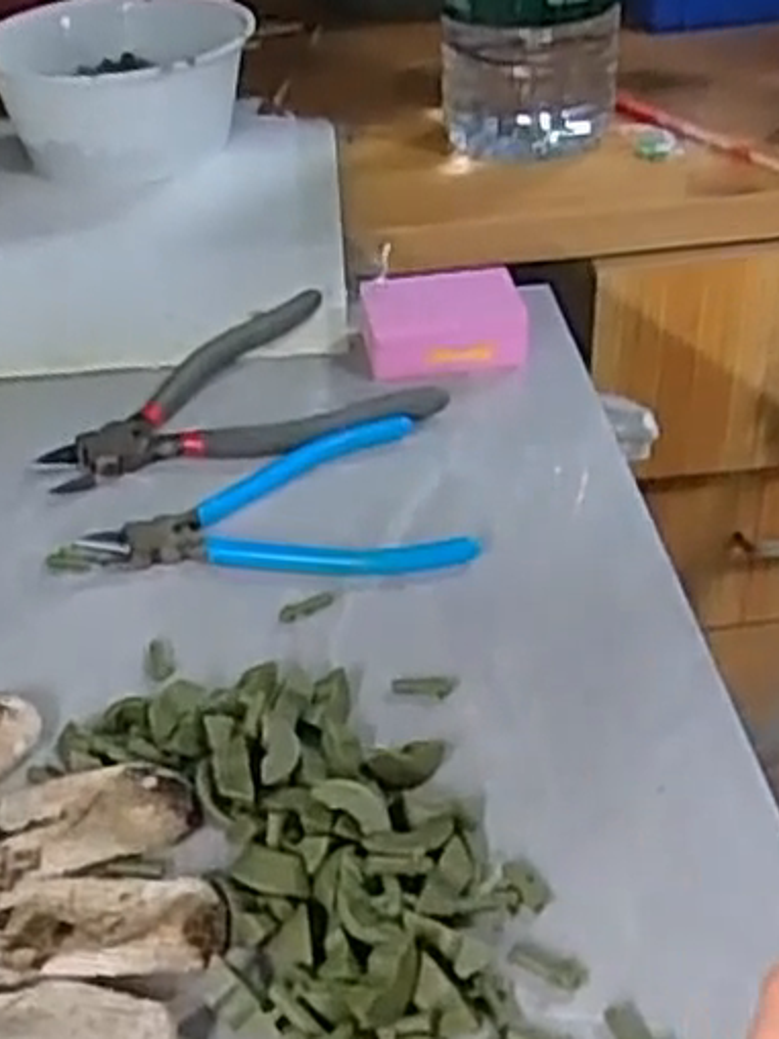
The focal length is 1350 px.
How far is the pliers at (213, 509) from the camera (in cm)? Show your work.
Edges: (49, 554), (479, 554)
Real size parallel to the image plane ≈ 17.2 cm
Apparent size = 479 - 49 = 430 px
Distance = focal length * real size / apparent size = 1350 * 17.2 / 430 = 54.0 cm
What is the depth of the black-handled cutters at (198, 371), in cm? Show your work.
Edges: (52, 491), (447, 394)
Real size parallel to the image plane ≈ 18.5 cm
Apparent size = sqrt((447 - 52)^2 + (491 - 394)^2) = 407 px
Distance = focal length * real size / apparent size = 1350 * 18.5 / 407 = 61.4 cm
